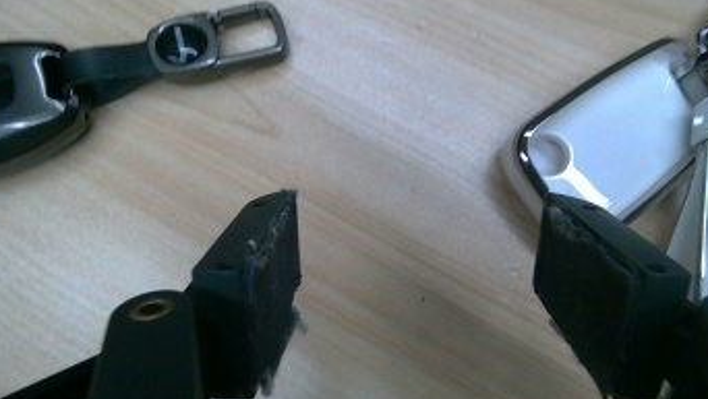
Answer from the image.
dist the white fob at (609,141) to the surface at (332,170)?
Answer:
I get 8.3 centimetres.
Which lies at the greater depth: the surface at (704,216) or the surface at (44,58)?
Answer:
The surface at (44,58).
The white fob at (609,141) vs the surface at (377,56), which is nearer the lens?
Answer:
That would be the white fob at (609,141).
How far into the scene is the surface at (332,170), counting from the camera?
Answer:
Approximately 14.3 centimetres.
How far away from the viewer does the surface at (288,123) sit?
Answer:
It's about 14.7 centimetres away.
Straight-line distance, the dark fob at (9,100) to the surface at (288,123)?
Answer:
8.0 centimetres
I want to know how far the dark fob at (9,100) is from the camera.
Answer:
Approximately 13.7 centimetres.
